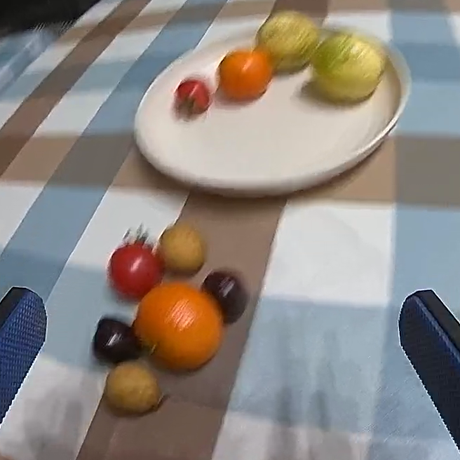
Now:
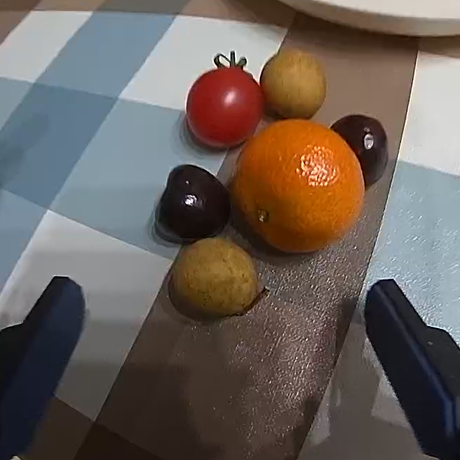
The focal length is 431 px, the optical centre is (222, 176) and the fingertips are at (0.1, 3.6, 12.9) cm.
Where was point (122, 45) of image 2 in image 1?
[67, 217]
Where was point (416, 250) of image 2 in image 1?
[274, 359]
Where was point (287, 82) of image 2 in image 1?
[173, 251]
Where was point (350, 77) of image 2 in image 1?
[229, 235]
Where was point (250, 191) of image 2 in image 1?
[143, 333]
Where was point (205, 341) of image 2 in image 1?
[131, 430]
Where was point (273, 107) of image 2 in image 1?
[167, 268]
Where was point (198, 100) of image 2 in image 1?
[114, 268]
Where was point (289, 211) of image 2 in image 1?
[166, 345]
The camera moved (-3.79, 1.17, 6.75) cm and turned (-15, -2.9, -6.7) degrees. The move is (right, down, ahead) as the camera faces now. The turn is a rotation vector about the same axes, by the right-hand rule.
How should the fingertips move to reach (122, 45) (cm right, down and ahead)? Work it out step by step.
Match in image 1: (67, 217)
Lens distortion: too large to triangulate
Estimated depth: about 22.5 cm
Right of the camera: about -5.5 cm
Down from the camera: about -7.2 cm
From the fingertips = (right, down, depth) - fingertips = (-5.5, -7.2, 22.5) - (0.1, 3.6, 12.9) = (-5.6, -10.8, 9.6) cm
Is that point where the fingertips would close? no
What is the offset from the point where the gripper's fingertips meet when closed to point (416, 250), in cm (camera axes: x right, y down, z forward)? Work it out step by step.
Match in image 1: (274, 359)
Lens distortion: too large to triangulate
Estimated depth: about 13.0 cm
Right of the camera: about 6.4 cm
Down from the camera: about 2.4 cm
From the fingertips = (right, down, depth) - fingertips = (6.4, 2.4, 13.0) - (0.1, 3.6, 12.9) = (6.3, -1.2, 0.1) cm
Is that point where the fingertips would close? no
